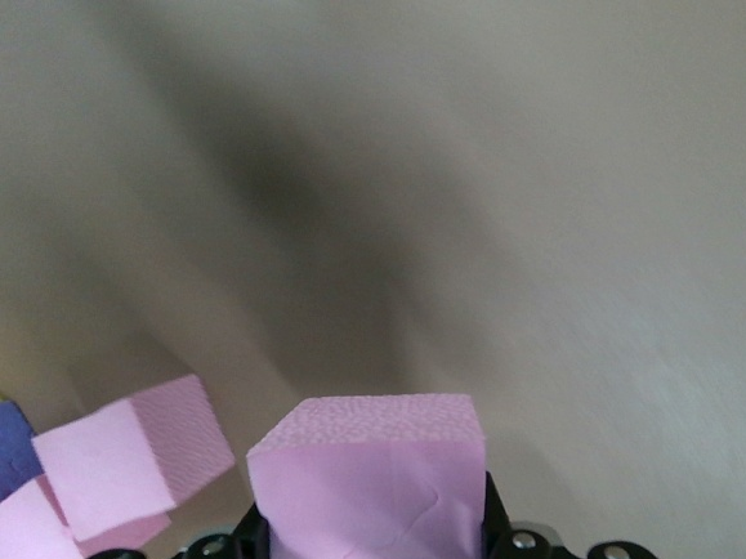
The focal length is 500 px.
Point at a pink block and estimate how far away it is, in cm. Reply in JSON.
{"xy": [374, 496], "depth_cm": 12.1}
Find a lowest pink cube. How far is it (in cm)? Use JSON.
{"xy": [31, 548], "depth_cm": 25.3}
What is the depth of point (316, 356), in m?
0.286
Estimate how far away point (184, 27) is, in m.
0.284
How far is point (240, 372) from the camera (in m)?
0.295
